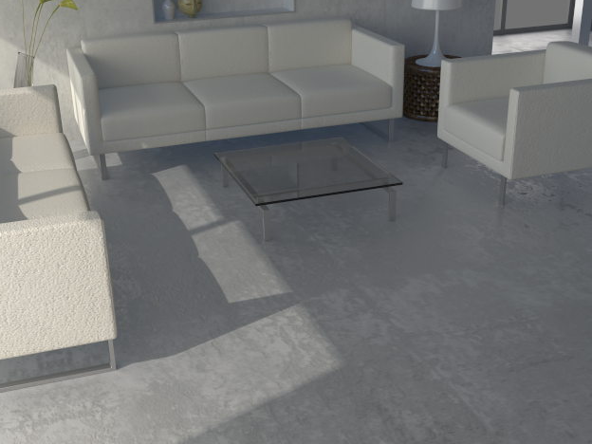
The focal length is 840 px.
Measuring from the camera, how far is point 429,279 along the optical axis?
3.49m

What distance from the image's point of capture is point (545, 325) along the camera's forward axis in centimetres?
313

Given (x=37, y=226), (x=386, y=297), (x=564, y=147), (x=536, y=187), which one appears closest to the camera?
(x=37, y=226)

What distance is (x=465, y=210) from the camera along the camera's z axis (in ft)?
13.7

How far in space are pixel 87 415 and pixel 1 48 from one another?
3062mm

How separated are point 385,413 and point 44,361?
122 cm

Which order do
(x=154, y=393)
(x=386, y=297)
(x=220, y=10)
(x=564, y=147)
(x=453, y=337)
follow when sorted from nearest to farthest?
(x=154, y=393) < (x=453, y=337) < (x=386, y=297) < (x=564, y=147) < (x=220, y=10)

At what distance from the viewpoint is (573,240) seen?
12.5ft

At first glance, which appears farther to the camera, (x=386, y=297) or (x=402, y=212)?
(x=402, y=212)

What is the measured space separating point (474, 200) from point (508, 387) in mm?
1655

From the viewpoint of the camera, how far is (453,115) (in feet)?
14.7

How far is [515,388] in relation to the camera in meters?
2.77

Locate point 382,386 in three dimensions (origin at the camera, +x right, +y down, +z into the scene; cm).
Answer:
(29, 55, 279)

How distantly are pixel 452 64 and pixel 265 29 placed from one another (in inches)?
52.0

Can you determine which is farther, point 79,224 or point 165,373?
point 165,373

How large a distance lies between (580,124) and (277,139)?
6.21 feet

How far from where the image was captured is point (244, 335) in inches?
122

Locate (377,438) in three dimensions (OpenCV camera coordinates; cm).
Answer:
(24, 65, 254)

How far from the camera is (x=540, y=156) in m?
4.09

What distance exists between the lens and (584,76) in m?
4.35

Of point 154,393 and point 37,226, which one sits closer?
point 37,226

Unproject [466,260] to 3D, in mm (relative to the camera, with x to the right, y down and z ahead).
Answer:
(735, 166, 3648)

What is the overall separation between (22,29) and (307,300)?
9.10ft
